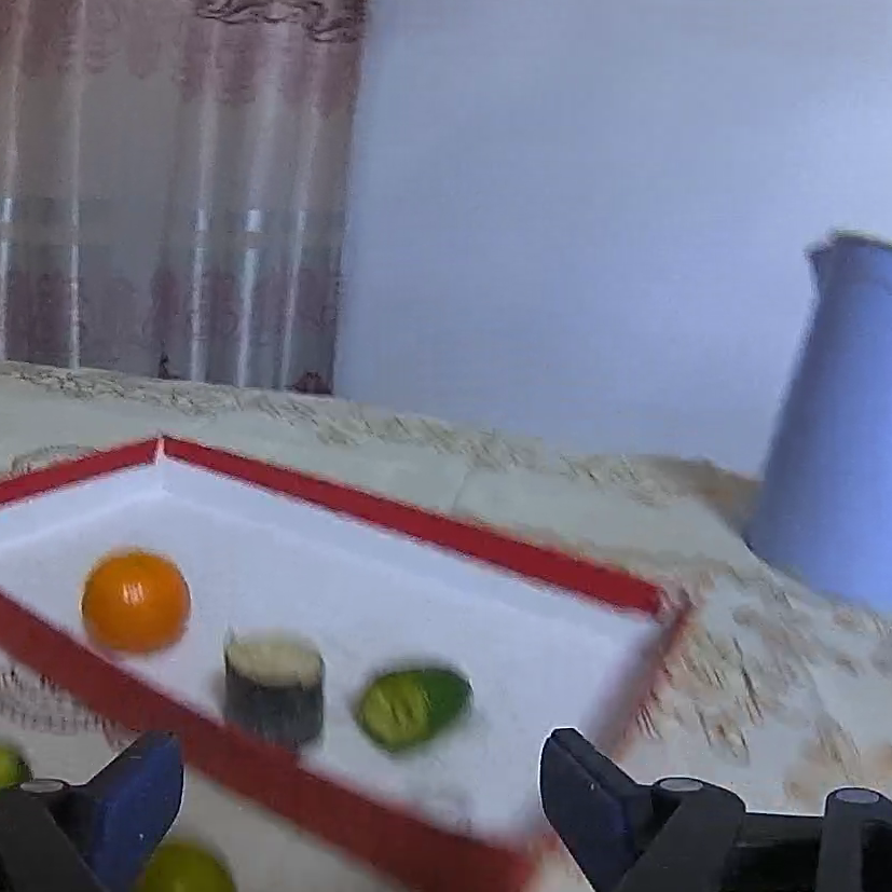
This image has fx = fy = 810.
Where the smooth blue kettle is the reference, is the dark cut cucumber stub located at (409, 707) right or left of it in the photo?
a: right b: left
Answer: b
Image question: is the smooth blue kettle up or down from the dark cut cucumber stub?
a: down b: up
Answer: b
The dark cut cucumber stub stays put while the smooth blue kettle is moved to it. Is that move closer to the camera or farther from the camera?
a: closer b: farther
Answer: a
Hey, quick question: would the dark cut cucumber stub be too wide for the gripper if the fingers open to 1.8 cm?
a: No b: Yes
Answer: b
